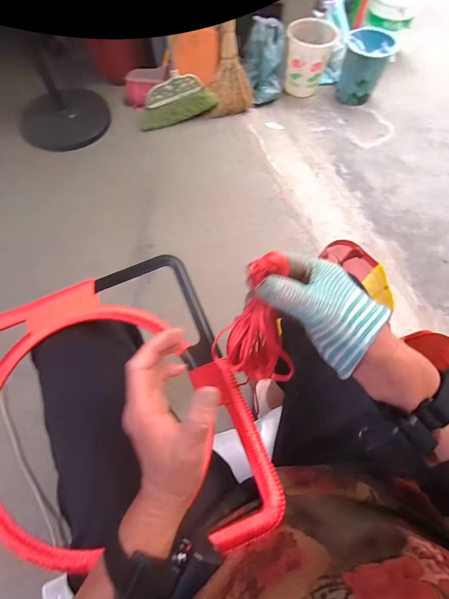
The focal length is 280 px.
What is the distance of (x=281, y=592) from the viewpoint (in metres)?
0.19

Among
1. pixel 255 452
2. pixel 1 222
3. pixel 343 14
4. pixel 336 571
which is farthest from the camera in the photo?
pixel 343 14

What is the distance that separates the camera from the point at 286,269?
0.809 feet

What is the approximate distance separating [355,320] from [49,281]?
103.6 centimetres

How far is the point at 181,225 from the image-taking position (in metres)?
1.06

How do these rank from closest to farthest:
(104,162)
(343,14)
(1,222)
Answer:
(1,222) → (104,162) → (343,14)

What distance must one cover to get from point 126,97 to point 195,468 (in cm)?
157.3

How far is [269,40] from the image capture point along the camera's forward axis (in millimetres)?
1229

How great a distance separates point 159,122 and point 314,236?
853 mm

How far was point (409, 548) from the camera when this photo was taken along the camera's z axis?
20.8 cm

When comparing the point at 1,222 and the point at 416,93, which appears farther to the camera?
the point at 416,93

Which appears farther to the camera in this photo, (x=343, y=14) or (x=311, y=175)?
(x=343, y=14)

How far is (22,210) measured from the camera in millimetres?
1080

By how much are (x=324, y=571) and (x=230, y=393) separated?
16.4 cm

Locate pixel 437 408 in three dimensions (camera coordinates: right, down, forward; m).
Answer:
(0.179, 0.091, 0.237)

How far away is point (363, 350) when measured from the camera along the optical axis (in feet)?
0.74

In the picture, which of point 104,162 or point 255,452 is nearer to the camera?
point 255,452

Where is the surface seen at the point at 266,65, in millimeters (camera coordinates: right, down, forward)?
(189, -1057, 1279)

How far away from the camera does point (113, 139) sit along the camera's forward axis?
4.179 feet

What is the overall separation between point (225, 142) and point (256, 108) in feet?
1.09

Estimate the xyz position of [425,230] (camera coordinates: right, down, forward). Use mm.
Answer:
(778, -267, 1091)

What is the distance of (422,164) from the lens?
4.046ft

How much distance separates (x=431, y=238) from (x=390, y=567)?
1.19 metres
